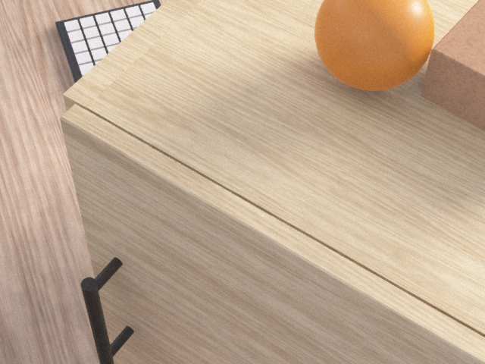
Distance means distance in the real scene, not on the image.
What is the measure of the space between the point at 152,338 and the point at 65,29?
20.26 inches

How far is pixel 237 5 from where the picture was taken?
605 millimetres

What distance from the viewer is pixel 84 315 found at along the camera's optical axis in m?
0.88

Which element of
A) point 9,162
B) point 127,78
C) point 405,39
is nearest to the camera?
point 405,39

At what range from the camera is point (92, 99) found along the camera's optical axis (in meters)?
0.55

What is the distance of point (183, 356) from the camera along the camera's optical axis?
69.4cm

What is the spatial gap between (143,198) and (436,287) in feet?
0.60

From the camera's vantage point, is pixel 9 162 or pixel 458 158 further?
pixel 9 162

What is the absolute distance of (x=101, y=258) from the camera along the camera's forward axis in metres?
0.66

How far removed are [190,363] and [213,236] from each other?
0.645 ft

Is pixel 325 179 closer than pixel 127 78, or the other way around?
pixel 325 179

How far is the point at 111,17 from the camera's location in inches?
43.74

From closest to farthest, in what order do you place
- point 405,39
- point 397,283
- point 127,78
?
point 397,283
point 405,39
point 127,78

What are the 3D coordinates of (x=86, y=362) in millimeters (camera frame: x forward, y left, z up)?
(851, 146, -168)

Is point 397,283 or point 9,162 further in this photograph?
point 9,162

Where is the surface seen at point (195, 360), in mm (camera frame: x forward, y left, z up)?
(684, 35, -133)

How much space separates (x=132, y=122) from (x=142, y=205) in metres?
0.05

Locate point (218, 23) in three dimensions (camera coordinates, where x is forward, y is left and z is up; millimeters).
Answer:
(594, 16, 103)

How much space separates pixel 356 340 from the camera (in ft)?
1.69

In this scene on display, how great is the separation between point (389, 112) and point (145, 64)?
6.03 inches

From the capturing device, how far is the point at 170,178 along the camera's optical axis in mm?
518

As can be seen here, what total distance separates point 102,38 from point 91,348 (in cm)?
40.0

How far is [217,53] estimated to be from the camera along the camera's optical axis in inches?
22.77
